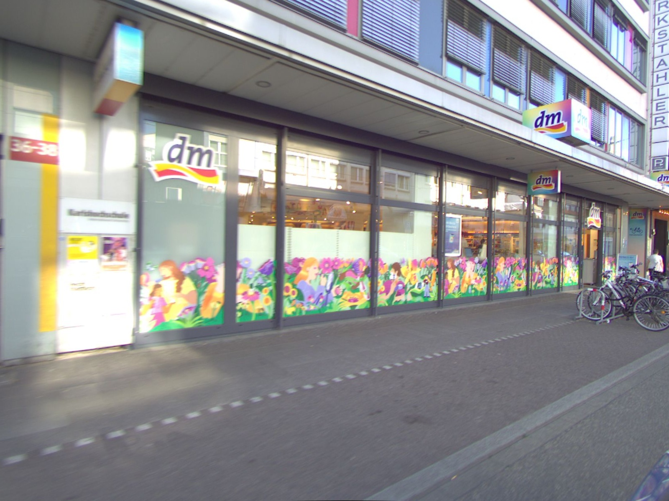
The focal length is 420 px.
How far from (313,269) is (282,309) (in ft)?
2.94

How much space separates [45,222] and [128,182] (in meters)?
1.01

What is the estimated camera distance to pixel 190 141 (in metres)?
5.80

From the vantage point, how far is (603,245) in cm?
1564

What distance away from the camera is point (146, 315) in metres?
5.50

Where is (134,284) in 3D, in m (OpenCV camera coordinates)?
(-2.56, 0.41, 5.40)

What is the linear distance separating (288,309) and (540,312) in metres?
5.84

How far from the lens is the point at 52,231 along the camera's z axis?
4.85 meters

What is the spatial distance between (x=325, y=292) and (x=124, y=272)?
3241 millimetres

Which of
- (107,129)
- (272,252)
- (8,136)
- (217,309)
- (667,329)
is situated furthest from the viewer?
(667,329)

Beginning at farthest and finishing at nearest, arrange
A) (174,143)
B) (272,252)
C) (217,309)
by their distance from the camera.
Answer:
(272,252), (217,309), (174,143)

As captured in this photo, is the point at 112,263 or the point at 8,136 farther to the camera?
the point at 112,263

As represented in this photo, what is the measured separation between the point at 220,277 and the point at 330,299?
210 cm

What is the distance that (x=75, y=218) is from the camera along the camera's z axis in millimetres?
4987

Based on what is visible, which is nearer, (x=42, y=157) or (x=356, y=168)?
(x=42, y=157)

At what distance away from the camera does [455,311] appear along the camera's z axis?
8870 millimetres

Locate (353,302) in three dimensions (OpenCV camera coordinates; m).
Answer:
(0.37, 0.93, 7.74)

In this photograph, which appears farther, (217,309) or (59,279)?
(217,309)

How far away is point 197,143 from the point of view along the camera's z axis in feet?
19.3

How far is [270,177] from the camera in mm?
10600

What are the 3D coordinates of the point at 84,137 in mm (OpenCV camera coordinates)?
(-2956, -1293, 4988)

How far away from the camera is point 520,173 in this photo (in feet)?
36.4

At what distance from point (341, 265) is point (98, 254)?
3.84 meters
